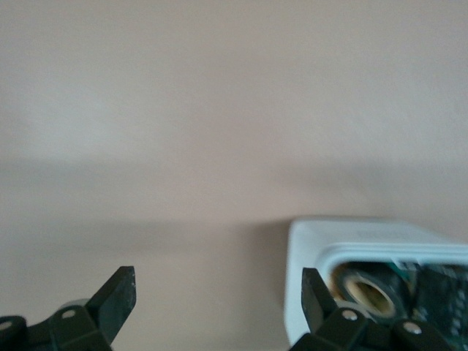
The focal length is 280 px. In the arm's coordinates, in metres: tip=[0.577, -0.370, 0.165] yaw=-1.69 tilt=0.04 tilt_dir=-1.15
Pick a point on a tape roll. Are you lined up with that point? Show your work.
Tape roll: pixel (371, 285)
Going straight down, the gripper lands at: (223, 222)
Gap right in the image ≈ 0.116 m
Gap up in the image ≈ -0.026 m
Image right, in the arm's axes = (cos(yaw), sin(yaw)) = (cos(-1.69), sin(-1.69)) = (-0.119, -0.993)
Image up, in the arm's axes = (-sin(yaw), cos(yaw)) = (0.993, -0.119)
Move = gap right × image right + gap up × image up = 0.116 × (-0.119, -0.993) + (-0.026) × (0.993, -0.119) = (-0.040, -0.112) m
New position = tip + move = (0.577, -0.370) + (-0.040, -0.112) = (0.537, -0.482) m
Length of the move = √((-0.040)² + (-0.112)²) = 0.119 m
Lined up (within 0.02 m)? 0.119 ≥ 0.02, so no
